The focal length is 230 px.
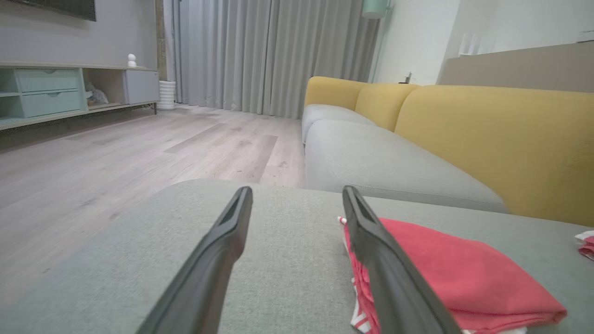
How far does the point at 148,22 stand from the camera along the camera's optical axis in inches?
104.92

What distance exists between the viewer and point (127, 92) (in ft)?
6.899

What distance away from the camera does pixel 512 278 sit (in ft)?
0.728

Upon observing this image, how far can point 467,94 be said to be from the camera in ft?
3.256

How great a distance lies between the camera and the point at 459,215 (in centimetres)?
42.5

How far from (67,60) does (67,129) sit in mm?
607

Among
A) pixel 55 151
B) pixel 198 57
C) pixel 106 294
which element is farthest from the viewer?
pixel 198 57

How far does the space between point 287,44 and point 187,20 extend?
57.80 inches

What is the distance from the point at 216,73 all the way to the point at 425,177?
11.785ft

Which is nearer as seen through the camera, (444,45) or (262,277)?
(262,277)

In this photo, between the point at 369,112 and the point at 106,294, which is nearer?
the point at 106,294

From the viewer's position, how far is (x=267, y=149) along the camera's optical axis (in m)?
1.944

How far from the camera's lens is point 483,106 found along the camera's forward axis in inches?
34.05

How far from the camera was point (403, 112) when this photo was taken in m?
1.532

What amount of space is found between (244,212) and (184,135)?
2.188 meters

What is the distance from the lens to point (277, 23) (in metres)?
3.229

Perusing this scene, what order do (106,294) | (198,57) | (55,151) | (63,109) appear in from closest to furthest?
(106,294) → (55,151) → (63,109) → (198,57)

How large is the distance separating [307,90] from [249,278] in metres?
2.879

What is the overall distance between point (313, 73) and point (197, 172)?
2794 mm

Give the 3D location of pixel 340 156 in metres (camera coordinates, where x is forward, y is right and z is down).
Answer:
(0.786, 0.152, -0.070)

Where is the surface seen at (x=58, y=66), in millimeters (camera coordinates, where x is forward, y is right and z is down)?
(1392, -1568, -725)

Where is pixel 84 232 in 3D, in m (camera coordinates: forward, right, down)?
(0.759, -0.742, 0.194)

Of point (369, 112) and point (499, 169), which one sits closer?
point (499, 169)
